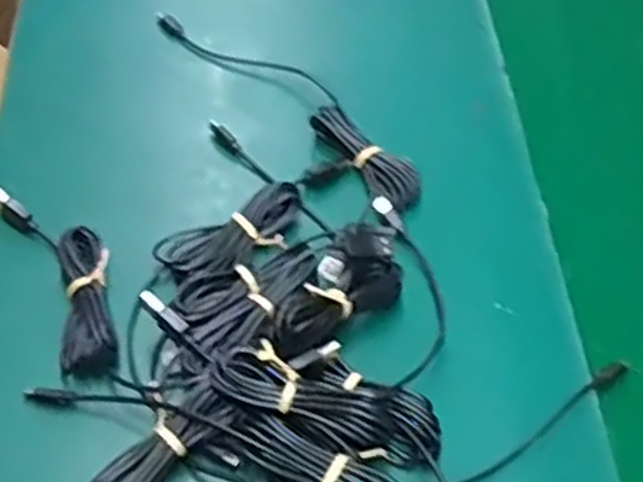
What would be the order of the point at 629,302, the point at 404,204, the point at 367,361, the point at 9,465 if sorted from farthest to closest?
the point at 629,302
the point at 404,204
the point at 367,361
the point at 9,465

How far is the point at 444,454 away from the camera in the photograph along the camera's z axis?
17.02 inches

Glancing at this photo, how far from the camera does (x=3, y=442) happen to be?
424mm

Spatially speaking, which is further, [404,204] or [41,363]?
[404,204]

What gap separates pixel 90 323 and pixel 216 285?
0.070m

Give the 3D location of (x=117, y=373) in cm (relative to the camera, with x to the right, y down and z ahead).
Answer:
(-10.8, 7.0, 44.7)

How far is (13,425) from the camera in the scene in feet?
1.409

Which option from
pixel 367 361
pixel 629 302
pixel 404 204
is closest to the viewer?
pixel 367 361

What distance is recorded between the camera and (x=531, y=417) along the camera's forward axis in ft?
1.487

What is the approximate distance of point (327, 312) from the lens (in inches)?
17.63

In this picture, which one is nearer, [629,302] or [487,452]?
[487,452]

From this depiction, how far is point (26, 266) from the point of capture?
0.479 metres

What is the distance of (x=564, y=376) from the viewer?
18.48 inches

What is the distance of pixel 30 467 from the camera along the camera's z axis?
419 millimetres

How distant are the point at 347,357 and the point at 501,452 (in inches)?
3.86

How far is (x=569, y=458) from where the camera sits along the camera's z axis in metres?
0.442

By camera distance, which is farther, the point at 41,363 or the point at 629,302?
the point at 629,302

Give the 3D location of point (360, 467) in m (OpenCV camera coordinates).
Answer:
(0.018, 0.105, 0.395)

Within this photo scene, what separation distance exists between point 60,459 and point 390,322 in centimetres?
19.2

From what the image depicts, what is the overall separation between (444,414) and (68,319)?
0.677 ft

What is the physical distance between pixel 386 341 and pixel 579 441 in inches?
4.58

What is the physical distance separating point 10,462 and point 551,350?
0.294 metres

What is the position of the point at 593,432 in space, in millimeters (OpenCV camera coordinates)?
(144, 102, 451)
